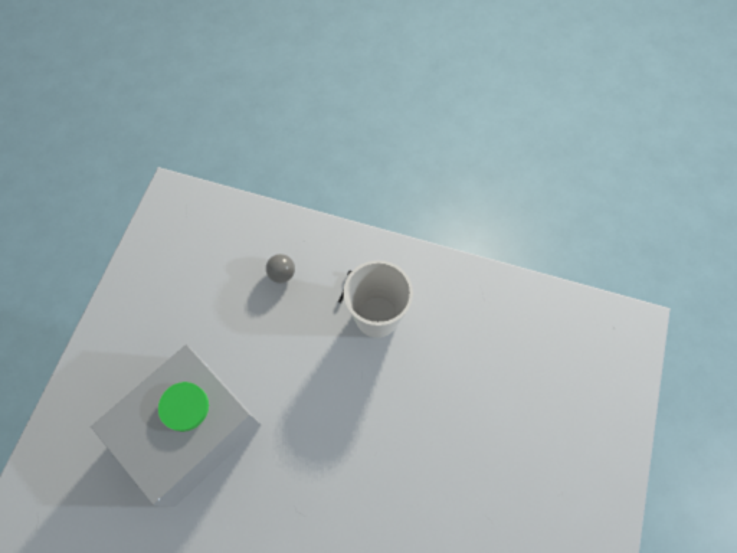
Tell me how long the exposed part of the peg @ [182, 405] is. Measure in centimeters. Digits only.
1.0
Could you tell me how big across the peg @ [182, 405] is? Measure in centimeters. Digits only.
4.4
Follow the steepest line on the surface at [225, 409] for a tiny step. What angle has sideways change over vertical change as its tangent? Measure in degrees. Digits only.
90
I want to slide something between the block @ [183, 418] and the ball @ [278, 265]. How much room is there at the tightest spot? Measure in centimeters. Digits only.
10.9
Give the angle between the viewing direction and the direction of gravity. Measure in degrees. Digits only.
22
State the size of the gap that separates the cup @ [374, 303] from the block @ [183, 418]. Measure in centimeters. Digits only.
13.2
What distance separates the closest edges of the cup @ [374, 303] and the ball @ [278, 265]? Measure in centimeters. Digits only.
7.4
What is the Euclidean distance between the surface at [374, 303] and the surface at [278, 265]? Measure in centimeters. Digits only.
11.1
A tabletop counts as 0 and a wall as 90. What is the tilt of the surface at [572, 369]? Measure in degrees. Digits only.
0
